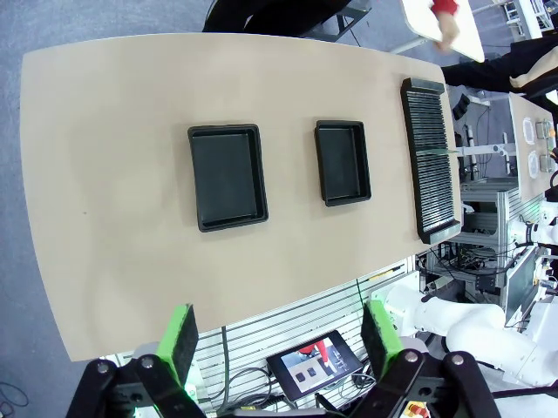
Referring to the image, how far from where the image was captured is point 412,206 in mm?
854

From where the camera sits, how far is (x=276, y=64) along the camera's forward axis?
0.633 metres

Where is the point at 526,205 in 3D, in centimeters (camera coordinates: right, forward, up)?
(168.6, 167.2, 5.0)

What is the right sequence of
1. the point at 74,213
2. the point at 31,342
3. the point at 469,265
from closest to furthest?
the point at 74,213 < the point at 31,342 < the point at 469,265

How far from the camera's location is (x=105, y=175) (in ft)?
1.621

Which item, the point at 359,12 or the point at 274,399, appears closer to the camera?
the point at 274,399

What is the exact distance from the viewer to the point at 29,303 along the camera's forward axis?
1064 millimetres

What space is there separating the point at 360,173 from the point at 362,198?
2.58 inches

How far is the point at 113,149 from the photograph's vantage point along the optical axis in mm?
498

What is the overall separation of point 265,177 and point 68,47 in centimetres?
48.1

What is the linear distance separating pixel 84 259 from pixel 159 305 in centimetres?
16.7

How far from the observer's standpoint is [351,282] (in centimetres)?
93.4

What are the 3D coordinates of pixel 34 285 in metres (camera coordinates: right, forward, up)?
(-1.099, 1.079, -0.328)

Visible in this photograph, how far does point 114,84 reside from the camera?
0.487 metres

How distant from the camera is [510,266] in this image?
5.067 feet

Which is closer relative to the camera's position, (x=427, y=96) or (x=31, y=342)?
(x=427, y=96)

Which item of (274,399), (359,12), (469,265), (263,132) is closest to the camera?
(263,132)

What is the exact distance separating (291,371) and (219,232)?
1.530 ft

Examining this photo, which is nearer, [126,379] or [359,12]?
[126,379]

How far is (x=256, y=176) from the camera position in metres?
0.610

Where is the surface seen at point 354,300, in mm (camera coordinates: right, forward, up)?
(238, 947, -277)

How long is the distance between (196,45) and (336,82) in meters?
0.340

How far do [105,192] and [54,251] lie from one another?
5.73 inches
